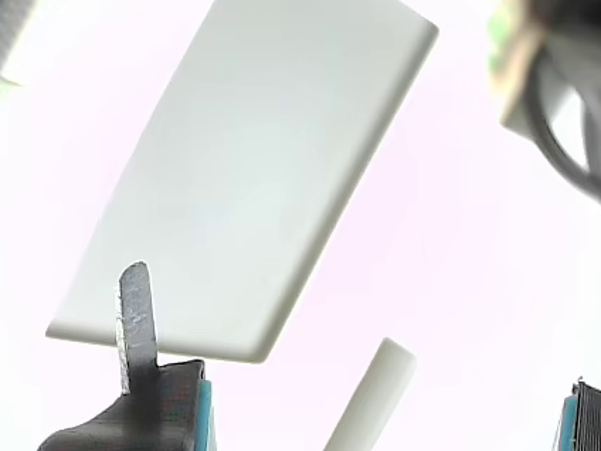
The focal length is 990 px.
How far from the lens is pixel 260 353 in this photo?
0.875 feet

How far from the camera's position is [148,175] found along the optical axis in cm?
21.4

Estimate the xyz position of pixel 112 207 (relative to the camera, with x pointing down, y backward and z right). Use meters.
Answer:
(-0.004, -0.211, -0.041)

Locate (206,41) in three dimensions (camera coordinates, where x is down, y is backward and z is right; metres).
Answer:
(-0.039, -0.208, -0.020)

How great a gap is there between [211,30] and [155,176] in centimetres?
3.5

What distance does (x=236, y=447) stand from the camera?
0.275m

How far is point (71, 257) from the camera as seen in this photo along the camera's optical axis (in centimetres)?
20.9

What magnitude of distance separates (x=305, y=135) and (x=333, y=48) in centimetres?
2.3

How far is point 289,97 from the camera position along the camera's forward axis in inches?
9.17

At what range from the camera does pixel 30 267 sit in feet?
0.660

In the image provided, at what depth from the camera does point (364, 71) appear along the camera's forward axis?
24.7 centimetres

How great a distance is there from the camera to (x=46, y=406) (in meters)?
0.217

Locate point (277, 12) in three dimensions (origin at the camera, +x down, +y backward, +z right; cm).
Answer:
(-4.8, -21.8, -0.5)

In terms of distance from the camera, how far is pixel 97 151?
0.661ft

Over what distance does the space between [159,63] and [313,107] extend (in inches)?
2.00

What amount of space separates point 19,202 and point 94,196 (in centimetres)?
1.9

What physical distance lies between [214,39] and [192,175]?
1.29 inches
